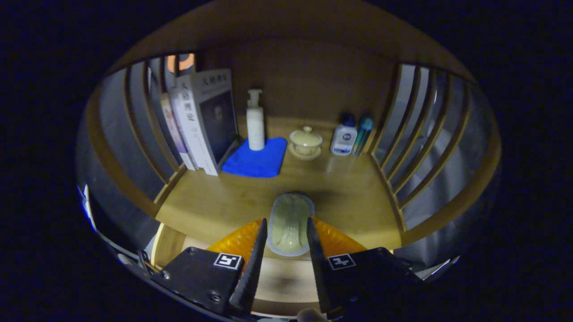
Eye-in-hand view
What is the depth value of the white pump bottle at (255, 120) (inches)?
Around 13.5 in
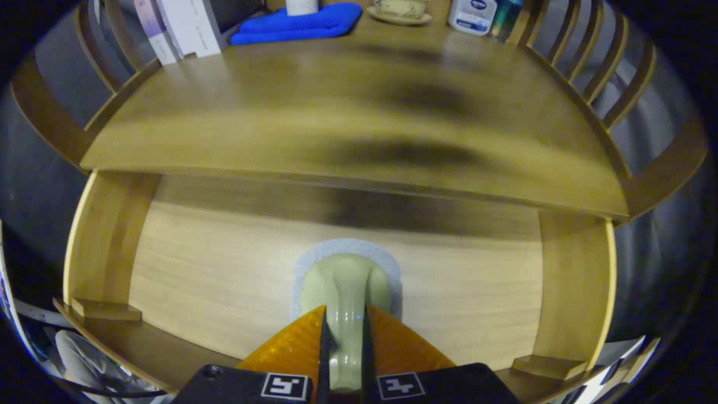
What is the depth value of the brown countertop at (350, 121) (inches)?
Around 5.8 in
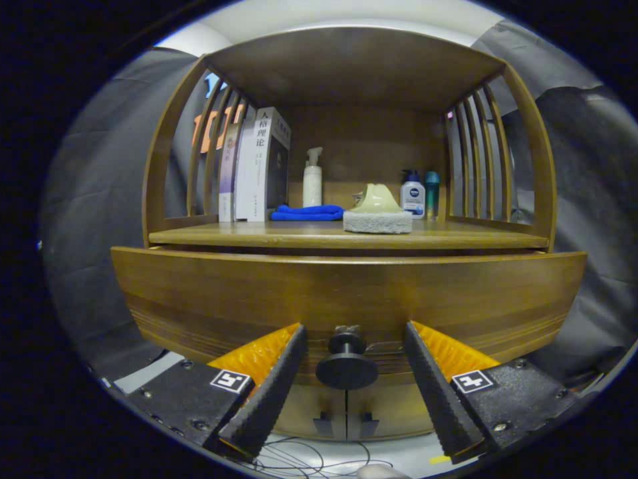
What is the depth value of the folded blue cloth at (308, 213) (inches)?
Around 15.8 in
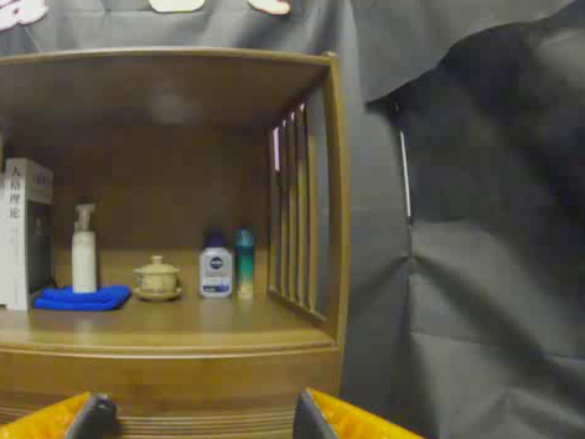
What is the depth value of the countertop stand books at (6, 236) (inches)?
Around 19.6 in
